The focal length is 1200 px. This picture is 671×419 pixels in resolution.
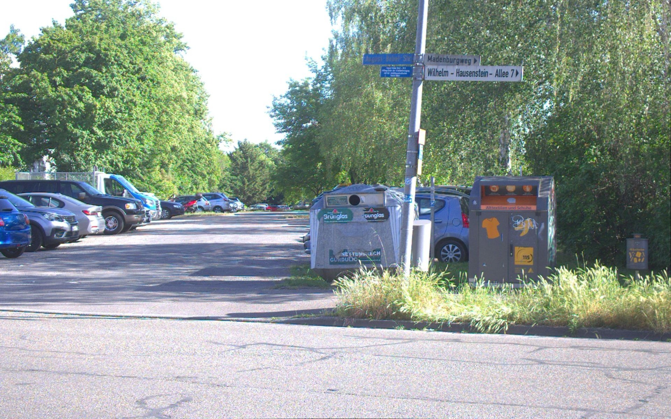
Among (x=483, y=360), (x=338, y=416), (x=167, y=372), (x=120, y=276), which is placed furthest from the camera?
(x=120, y=276)

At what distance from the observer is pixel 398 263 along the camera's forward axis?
19018mm

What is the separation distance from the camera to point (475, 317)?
15.1 metres

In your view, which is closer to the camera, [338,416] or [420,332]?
[338,416]

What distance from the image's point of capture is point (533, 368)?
1134 cm

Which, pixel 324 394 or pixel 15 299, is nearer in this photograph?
pixel 324 394

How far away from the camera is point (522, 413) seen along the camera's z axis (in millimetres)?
8614

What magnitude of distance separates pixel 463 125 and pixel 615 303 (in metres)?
11.8

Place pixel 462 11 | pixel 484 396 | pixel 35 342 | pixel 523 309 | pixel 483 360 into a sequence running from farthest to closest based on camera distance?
pixel 462 11, pixel 523 309, pixel 35 342, pixel 483 360, pixel 484 396

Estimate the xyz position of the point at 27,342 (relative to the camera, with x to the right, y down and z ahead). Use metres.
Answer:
(-3.37, 1.50, 13.18)

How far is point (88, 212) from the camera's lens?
34379mm

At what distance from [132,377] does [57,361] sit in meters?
1.36

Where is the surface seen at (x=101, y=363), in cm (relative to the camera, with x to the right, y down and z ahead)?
(-218, 148, 1128)

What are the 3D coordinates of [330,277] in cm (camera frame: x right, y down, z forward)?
(-6, 127, 2127)

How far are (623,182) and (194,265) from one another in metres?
8.56

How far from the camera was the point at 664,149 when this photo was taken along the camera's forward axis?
65.7ft

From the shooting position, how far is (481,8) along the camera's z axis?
24064 millimetres

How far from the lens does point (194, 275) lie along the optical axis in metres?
21.7

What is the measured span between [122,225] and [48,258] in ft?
43.9

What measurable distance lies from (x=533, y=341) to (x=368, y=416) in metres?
5.83

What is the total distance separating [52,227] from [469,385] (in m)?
21.4

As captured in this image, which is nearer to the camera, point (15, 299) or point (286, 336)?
point (286, 336)

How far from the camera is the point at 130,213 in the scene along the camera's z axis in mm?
40171
